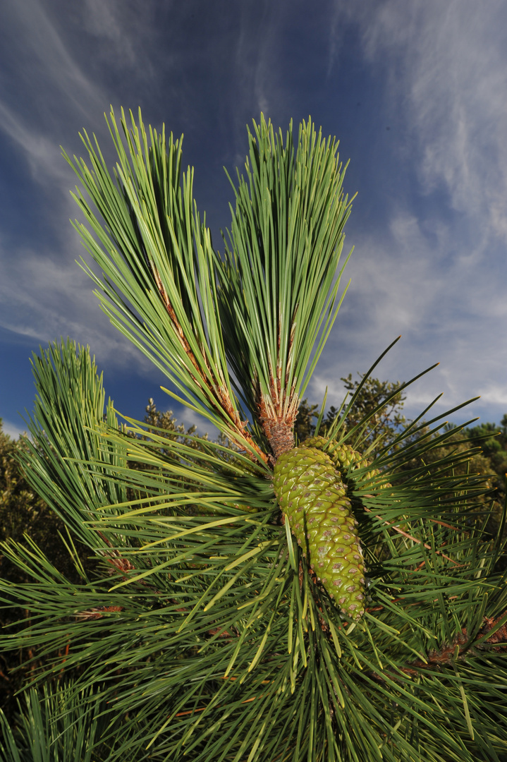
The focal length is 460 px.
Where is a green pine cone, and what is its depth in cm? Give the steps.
Pixel: (322, 523)
Endpoints: (295, 448), (359, 617)
Size in pixels = sqrt((359 - 295)^2 + (617 - 448)^2) = 181 px
Actual size ≈ 11.0 cm
Depth = focal length * actual size / size in pixels = 460 * 11.0 / 181 = 28.0 cm
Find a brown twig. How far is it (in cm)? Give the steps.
Pixel: (204, 379)
Endpoints: (151, 264), (265, 462)
Size in pixels = sqrt((265 - 151)^2 + (462 - 264)^2) = 228 px
Actual size ≈ 17.4 cm
Depth = focal length * actual size / size in pixels = 460 * 17.4 / 228 = 35.1 cm
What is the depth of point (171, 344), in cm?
33.4
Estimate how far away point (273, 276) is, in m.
0.364
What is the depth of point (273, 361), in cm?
36.6
